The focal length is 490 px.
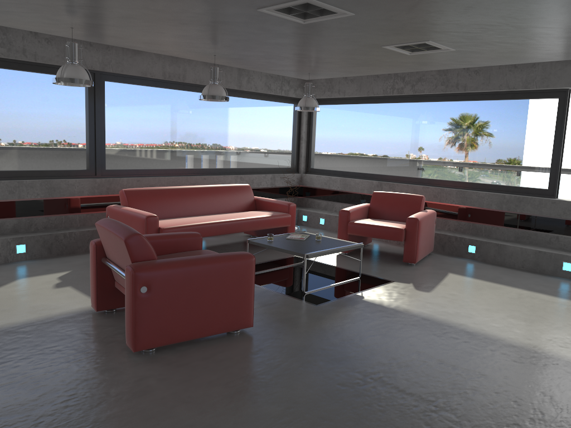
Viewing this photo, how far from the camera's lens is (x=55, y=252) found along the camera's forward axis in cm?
640

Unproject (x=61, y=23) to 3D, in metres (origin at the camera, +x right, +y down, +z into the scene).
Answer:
(-2.17, -1.85, 4.80)

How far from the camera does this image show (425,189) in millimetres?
8123

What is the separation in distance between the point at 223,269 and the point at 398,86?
5671 millimetres

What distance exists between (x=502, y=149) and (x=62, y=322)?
6.35m

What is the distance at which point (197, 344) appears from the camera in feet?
12.7

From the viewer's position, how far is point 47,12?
4.39 m

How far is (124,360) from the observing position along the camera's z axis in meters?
3.52

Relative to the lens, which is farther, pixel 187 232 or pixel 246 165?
pixel 246 165

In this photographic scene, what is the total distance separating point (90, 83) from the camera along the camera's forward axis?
503cm

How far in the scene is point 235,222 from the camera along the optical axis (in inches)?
264

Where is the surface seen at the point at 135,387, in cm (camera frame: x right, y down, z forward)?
(-96, 111, 316)

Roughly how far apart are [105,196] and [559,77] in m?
6.48

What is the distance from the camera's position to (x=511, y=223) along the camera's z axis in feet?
23.6

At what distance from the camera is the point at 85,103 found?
6.89 meters

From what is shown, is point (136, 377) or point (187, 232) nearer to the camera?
point (136, 377)

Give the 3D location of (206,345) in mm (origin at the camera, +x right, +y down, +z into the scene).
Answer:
(-617, 1024, 3838)

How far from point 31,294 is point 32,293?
3 cm

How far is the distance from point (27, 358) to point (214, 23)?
10.5ft

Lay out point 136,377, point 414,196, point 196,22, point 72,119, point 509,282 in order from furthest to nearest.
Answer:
point 414,196 > point 72,119 > point 509,282 > point 196,22 > point 136,377

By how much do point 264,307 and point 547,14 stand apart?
3433 millimetres

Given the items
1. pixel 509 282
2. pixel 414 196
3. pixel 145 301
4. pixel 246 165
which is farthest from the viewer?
pixel 246 165

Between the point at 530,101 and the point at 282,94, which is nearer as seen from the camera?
the point at 530,101
